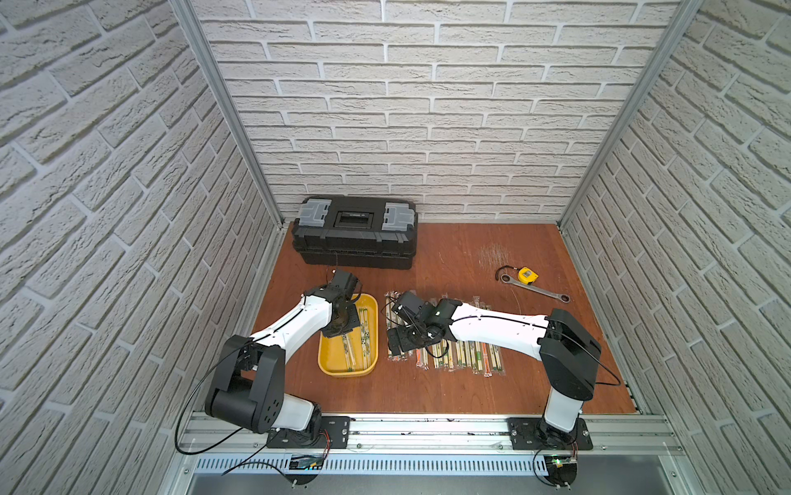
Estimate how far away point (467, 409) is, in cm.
80.0
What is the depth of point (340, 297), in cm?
67.0
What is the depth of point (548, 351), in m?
0.457
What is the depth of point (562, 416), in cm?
60.6
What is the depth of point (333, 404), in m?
0.804
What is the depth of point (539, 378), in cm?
85.1
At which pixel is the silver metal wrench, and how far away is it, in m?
(507, 279), 1.053 m
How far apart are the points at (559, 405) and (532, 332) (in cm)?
20.8
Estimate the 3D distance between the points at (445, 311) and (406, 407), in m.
0.355
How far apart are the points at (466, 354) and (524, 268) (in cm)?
39.1
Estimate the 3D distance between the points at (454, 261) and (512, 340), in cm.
59.9
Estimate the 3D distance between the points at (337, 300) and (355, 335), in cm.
32.4
